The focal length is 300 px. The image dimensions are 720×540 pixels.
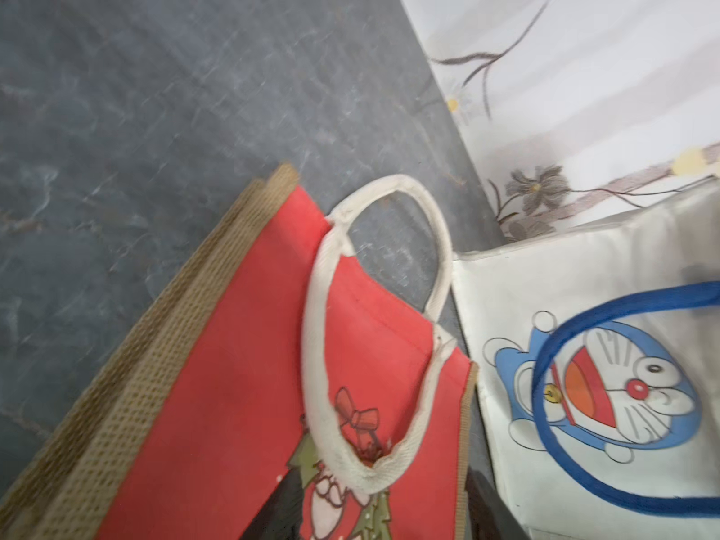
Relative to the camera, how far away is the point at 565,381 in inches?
10.70

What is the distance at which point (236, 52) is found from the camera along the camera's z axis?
0.600 ft

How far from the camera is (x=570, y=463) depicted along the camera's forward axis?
0.28m

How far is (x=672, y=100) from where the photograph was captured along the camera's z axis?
0.36 meters

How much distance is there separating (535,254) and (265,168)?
0.780 feet

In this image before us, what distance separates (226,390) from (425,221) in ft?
0.76

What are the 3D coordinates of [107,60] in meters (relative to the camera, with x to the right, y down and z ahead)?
(-0.109, -0.085, 0.140)

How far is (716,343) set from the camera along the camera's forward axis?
19.8 cm

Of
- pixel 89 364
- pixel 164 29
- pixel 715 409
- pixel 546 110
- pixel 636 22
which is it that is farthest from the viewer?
pixel 546 110

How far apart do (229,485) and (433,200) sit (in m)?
0.27

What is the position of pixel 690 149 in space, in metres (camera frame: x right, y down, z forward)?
(0.473, -0.162, 0.389)

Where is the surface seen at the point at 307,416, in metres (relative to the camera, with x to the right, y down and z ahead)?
(-0.028, 0.076, 0.171)

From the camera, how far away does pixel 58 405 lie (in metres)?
0.12

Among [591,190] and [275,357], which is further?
[591,190]

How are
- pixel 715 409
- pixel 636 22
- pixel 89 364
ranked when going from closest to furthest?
pixel 89 364 < pixel 715 409 < pixel 636 22

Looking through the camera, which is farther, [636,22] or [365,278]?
[636,22]

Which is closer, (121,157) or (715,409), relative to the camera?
(121,157)

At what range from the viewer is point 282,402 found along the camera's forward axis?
6.61 inches

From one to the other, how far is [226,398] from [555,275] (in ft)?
0.88

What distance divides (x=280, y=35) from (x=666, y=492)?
454mm

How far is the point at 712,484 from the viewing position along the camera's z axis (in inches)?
8.43

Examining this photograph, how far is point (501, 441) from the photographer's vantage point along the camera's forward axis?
0.33 metres

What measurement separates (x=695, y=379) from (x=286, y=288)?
1.027 ft
